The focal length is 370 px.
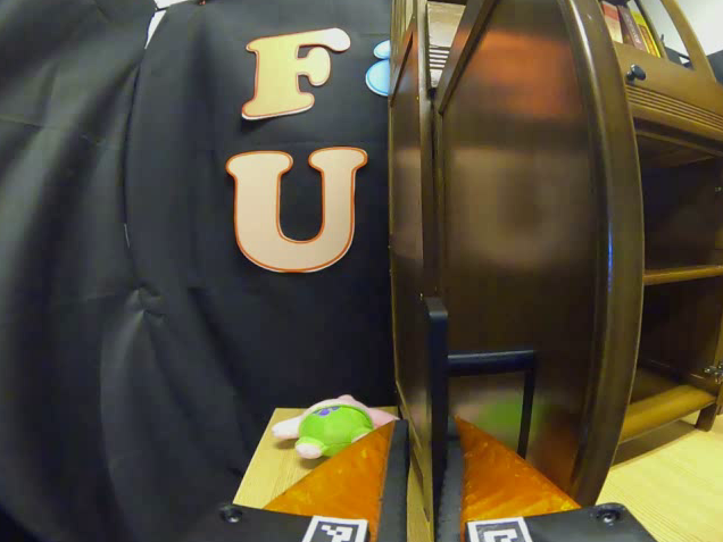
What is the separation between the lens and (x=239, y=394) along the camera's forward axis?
920 mm

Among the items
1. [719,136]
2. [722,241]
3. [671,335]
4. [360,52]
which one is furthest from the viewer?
[360,52]

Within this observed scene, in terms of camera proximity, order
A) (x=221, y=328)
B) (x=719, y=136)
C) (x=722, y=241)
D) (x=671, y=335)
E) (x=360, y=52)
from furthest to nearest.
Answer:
1. (x=221, y=328)
2. (x=360, y=52)
3. (x=671, y=335)
4. (x=722, y=241)
5. (x=719, y=136)

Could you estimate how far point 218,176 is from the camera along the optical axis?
2.681 ft

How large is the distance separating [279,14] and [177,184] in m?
0.609

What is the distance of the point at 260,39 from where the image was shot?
76.8 centimetres

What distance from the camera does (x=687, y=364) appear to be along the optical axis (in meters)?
0.477

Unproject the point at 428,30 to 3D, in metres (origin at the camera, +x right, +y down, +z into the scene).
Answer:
(0.061, -0.306, 0.318)

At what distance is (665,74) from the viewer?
316 millimetres

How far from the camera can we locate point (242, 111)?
78.2 centimetres

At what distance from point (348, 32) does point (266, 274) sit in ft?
2.395

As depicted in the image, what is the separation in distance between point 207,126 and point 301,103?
10.29 inches

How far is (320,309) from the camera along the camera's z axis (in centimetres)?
83.7

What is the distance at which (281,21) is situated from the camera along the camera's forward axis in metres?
0.769

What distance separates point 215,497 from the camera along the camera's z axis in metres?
0.772

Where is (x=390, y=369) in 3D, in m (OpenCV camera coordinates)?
(0.064, 0.272, 0.849)

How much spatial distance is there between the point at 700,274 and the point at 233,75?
108.7 centimetres

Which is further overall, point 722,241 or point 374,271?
point 374,271

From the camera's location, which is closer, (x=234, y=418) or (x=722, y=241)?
(x=722, y=241)

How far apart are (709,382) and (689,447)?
14.6 centimetres

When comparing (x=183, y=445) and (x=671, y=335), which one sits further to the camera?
(x=183, y=445)

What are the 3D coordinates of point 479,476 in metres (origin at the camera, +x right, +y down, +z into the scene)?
(0.031, 0.070, 0.087)

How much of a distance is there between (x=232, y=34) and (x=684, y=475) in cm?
149.8
